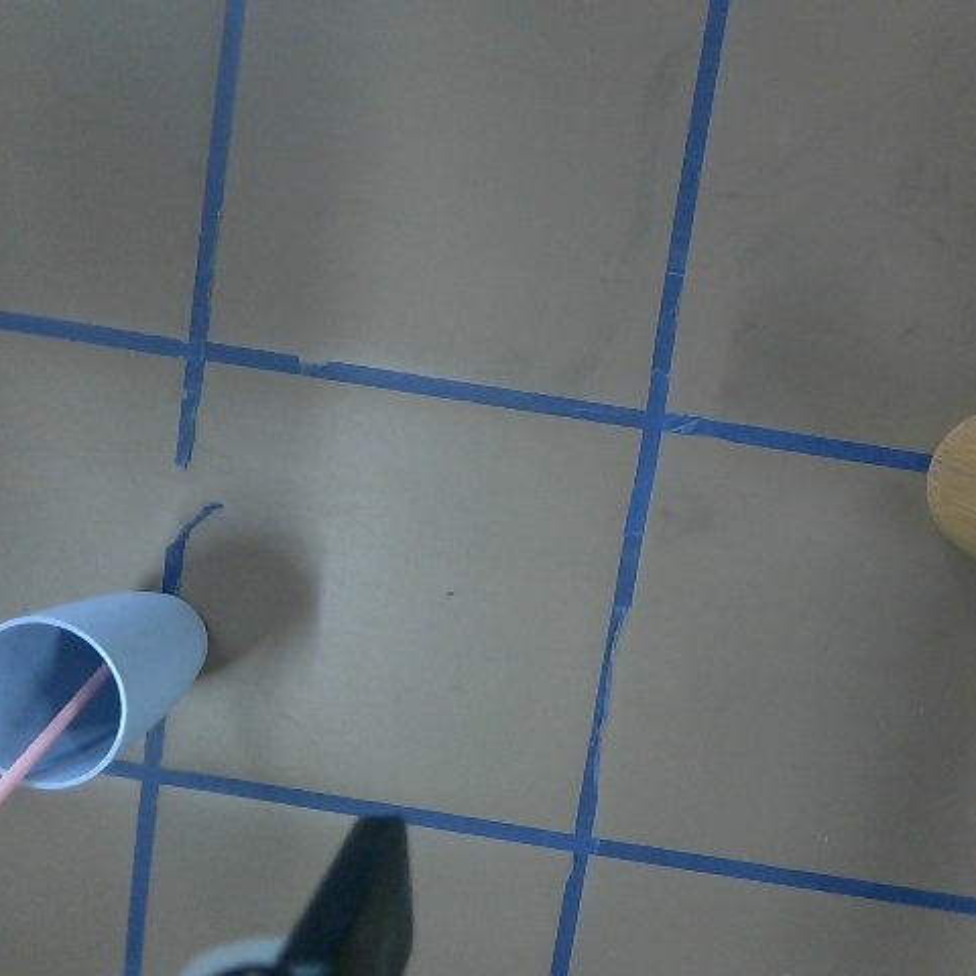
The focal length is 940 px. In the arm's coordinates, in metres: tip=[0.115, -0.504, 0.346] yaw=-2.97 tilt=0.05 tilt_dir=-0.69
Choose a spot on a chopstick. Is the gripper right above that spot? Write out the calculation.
Chopstick: at (37, 757)
Spot straight below the gripper: (666, 560)
Offset right in the image: about -0.286 m
Offset up in the image: about -0.073 m
Image right, in the arm's axes = (cos(yaw), sin(yaw)) = (cos(-2.97), sin(-2.97)) = (-0.985, -0.171)
Image up, in the arm's axes = (-sin(yaw), cos(yaw)) = (0.171, -0.985)
Move = offset right * image right + offset up * image up = -0.286 * (-0.985, -0.171) + (-0.073) * (0.171, -0.985) = (0.269, 0.121) m
New position = tip + move = (0.115, -0.504) + (0.269, 0.121) = (0.384, -0.383) m
Distance to move = sqrt(0.269^2 + 0.121^2) = 0.295 m
Lined up (within 0.02 m)? 0.295 >= 0.02, so no
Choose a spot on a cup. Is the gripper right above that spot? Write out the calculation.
Cup: at (80, 680)
Spot straight below the gripper: (666, 560)
Offset right in the image: about -0.307 m
Offset up in the image: about -0.055 m
Image right, in the arm's axes = (cos(yaw), sin(yaw)) = (cos(-2.97), sin(-2.97)) = (-0.985, -0.171)
Image up, in the arm's axes = (-sin(yaw), cos(yaw)) = (0.171, -0.985)
Move = offset right * image right + offset up * image up = -0.307 * (-0.985, -0.171) + (-0.055) * (0.171, -0.985) = (0.293, 0.107) m
New position = tip + move = (0.115, -0.504) + (0.293, 0.107) = (0.408, -0.397) m
Distance to move = sqrt(0.293^2 + 0.107^2) = 0.312 m
Lined up (within 0.02 m)? 0.312 >= 0.02, so no
